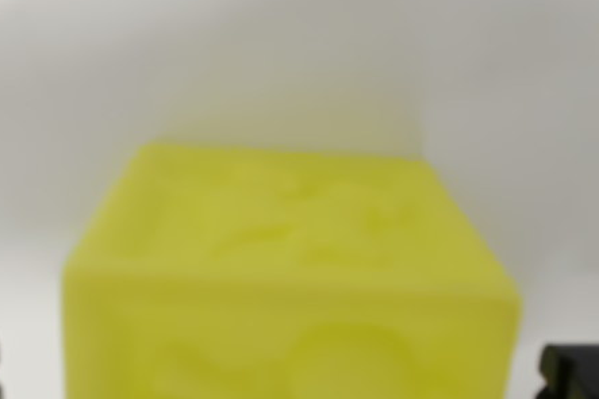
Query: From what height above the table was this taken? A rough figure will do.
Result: It's 12 cm up.
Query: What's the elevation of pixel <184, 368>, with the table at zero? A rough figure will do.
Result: Its height is 5 cm.
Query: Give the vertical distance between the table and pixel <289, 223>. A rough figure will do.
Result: It's 3 cm up.
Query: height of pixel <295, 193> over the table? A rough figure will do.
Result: Its height is 2 cm.
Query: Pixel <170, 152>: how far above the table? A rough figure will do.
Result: Its height is 0 cm.
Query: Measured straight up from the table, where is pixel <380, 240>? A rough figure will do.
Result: Its height is 3 cm.
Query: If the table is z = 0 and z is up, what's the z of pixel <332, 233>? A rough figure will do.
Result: It's 3 cm up.
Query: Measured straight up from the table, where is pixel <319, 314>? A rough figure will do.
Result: It's 5 cm up.
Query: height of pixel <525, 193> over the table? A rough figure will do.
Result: It's 0 cm up.
